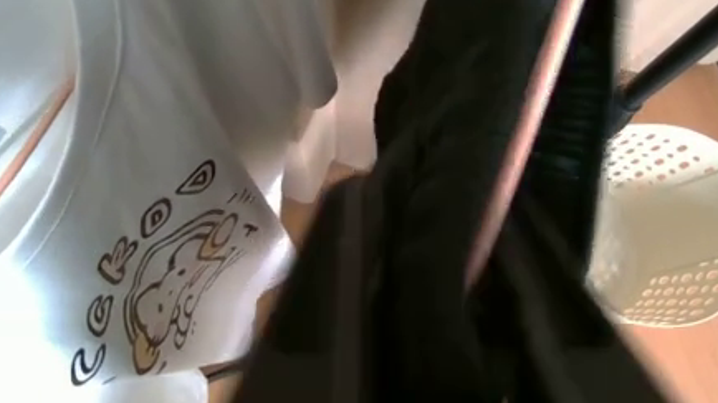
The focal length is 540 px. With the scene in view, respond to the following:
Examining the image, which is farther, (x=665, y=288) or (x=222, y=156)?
(x=665, y=288)

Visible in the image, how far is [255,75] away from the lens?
0.410 meters

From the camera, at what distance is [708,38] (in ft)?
1.046

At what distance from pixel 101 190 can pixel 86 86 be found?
7.0 centimetres

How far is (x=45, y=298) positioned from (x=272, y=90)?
23.7 centimetres

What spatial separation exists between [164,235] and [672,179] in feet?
3.580

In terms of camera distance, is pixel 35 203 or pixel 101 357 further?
pixel 101 357

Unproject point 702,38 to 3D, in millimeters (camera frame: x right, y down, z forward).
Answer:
(208, -99, 322)

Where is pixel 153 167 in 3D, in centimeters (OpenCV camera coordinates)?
(-12.4, -2.1, 33.3)

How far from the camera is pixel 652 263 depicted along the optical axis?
1.192 metres

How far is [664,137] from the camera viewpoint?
1.056 metres

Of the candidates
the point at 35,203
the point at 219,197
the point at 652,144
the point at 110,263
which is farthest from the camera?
the point at 652,144

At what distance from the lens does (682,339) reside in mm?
1242

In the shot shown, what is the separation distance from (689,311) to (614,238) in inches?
10.61

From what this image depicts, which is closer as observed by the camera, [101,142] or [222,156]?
[101,142]

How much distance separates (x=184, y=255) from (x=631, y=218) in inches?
44.49

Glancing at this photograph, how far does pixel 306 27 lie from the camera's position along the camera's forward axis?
0.431 meters

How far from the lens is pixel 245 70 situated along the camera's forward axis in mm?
393

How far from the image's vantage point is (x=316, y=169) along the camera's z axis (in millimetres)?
1097

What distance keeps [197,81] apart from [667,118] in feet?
4.568

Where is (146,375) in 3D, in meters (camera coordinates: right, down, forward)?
(-0.182, 0.150, 0.468)

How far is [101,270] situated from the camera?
0.343 m

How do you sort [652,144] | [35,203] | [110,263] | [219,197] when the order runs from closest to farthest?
[35,203], [110,263], [219,197], [652,144]
